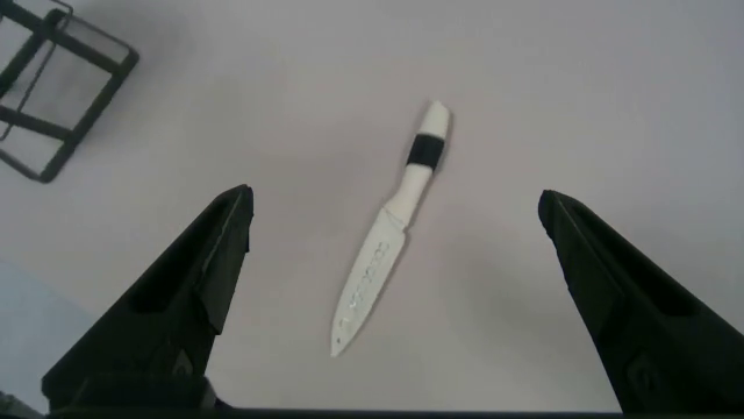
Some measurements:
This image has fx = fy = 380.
Q: How wide is the knife where the fingers would close on it?
(A) 3.0 cm
(B) 1.7 cm
(C) 1.0 cm
A: (A)
Q: So how far away from us is the knife in this picture?
(A) 49.2 cm
(B) 30.8 cm
A: (B)
Q: Length of the knife (longest side)?
(A) 7.6 cm
(B) 13.0 cm
(C) 22.3 cm
A: (C)
